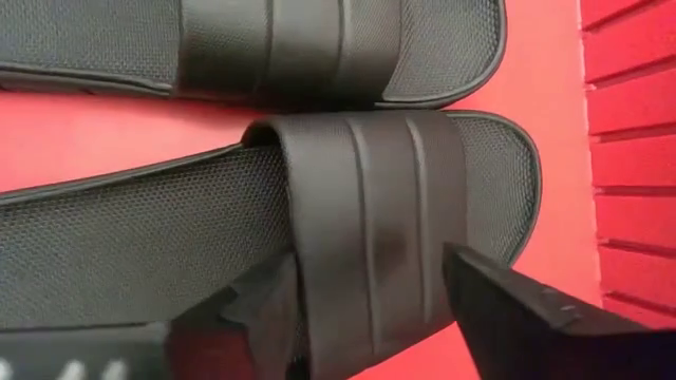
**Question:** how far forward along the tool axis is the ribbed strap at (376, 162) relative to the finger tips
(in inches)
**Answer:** approx. 0.5 inches

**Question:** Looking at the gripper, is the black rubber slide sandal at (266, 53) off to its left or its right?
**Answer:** left

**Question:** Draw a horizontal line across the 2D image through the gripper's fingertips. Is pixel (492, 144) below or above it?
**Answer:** above

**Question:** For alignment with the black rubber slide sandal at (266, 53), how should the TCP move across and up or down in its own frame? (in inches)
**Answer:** left by 1.3 inches; up by 2.4 inches

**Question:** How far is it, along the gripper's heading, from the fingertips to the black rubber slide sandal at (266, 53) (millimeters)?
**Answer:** approx. 17 millimeters

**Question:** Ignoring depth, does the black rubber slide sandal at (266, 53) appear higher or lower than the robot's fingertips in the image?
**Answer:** higher

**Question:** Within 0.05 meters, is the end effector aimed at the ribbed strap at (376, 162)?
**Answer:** yes

